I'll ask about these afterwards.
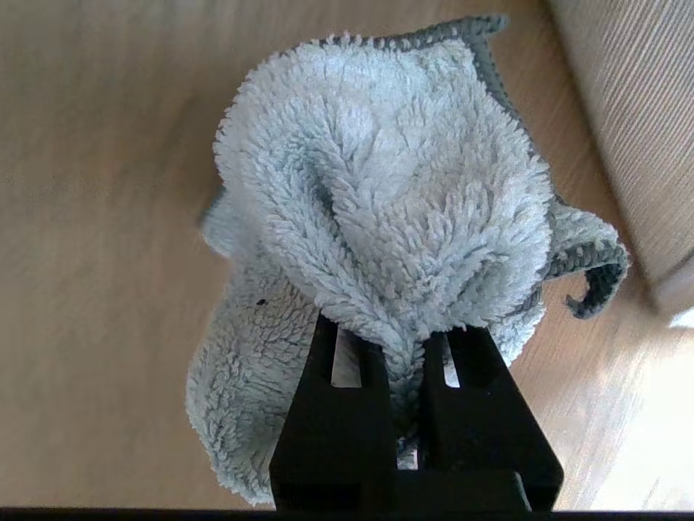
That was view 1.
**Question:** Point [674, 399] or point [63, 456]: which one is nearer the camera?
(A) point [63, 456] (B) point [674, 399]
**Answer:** (A)

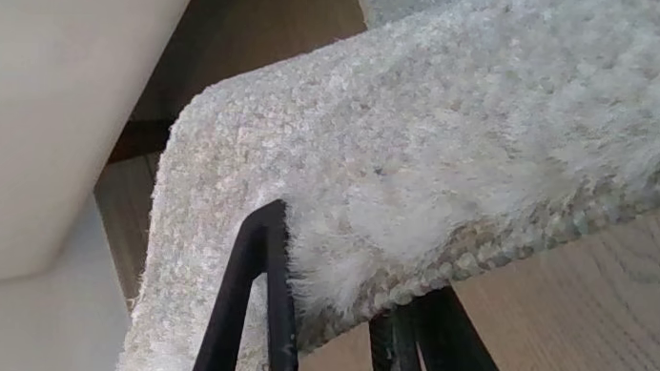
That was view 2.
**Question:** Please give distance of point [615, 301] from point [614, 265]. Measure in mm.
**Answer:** 22 millimetres

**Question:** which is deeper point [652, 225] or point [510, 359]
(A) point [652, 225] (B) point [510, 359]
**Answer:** (B)

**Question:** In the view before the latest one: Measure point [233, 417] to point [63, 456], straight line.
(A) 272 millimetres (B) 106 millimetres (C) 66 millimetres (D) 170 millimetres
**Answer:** (D)

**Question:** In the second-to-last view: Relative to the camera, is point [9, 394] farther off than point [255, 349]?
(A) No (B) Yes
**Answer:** (B)

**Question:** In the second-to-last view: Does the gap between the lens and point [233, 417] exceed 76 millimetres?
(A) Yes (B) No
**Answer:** (A)

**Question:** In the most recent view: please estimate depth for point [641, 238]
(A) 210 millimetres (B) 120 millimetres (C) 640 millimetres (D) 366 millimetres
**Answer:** (D)

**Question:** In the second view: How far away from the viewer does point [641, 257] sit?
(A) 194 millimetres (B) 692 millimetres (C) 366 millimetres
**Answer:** (C)

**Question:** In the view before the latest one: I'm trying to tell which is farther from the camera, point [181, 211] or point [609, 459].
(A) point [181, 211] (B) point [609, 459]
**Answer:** (B)

